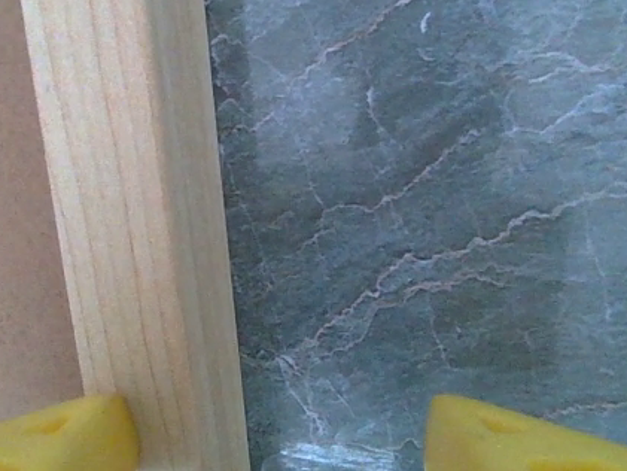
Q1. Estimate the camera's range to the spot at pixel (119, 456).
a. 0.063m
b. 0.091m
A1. b. 0.091m

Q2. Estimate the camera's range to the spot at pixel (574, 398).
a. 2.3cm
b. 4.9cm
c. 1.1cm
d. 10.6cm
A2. d. 10.6cm

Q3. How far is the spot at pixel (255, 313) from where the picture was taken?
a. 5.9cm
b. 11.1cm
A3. b. 11.1cm

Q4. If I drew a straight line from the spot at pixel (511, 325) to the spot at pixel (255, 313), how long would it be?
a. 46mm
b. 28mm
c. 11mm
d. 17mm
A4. a. 46mm

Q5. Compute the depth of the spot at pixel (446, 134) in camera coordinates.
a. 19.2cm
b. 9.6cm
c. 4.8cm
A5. b. 9.6cm

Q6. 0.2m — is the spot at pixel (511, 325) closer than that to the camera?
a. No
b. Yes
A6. b. Yes

